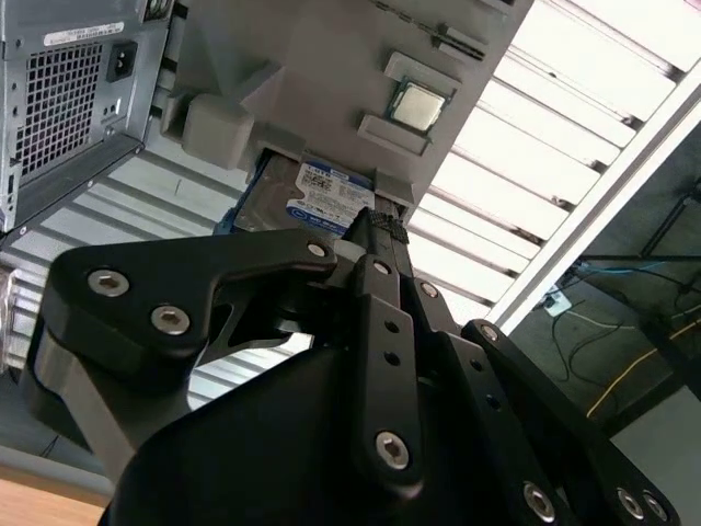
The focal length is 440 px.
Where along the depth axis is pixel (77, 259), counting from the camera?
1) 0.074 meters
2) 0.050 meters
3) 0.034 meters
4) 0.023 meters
1) 0.074 meters

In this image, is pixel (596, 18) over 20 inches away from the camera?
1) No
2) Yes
1) No

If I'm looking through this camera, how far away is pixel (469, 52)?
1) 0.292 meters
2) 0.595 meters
1) 0.292 meters

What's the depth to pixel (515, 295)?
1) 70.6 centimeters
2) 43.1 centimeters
2) 43.1 centimeters

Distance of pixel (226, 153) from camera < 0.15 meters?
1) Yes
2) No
2) No

